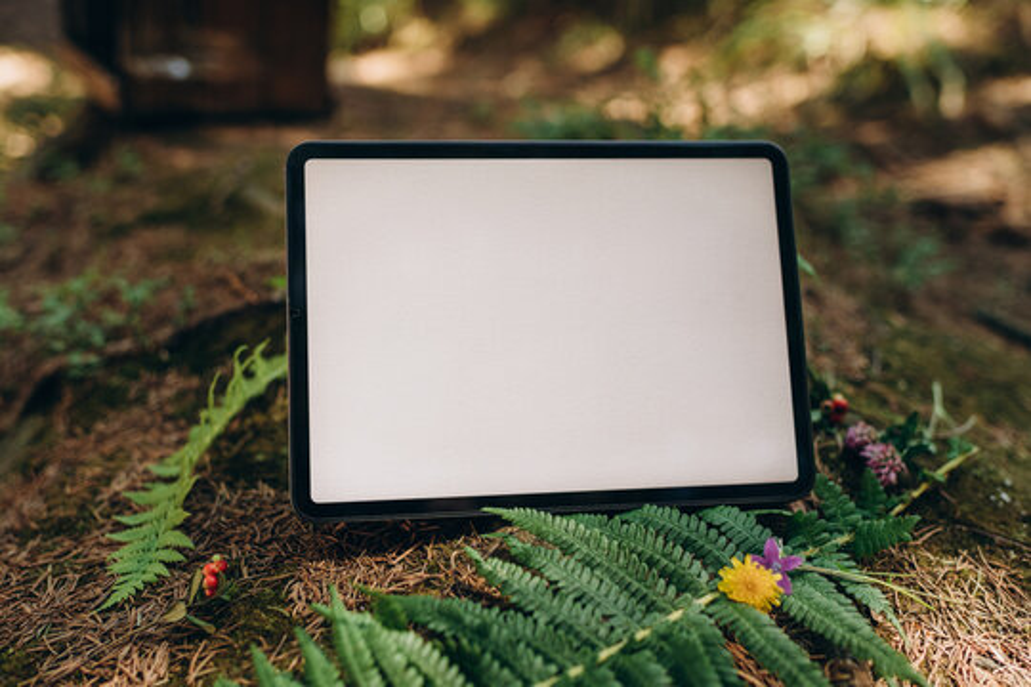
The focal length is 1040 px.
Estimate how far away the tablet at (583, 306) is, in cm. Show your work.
Edge pixels: (289, 329), (802, 329)
True size: about 23.2 cm
Size in pixels = 802 - 289 = 513 px
Distance = focal length * true size / size in pixels = 1040 * 23.2 / 513 = 47.0 cm
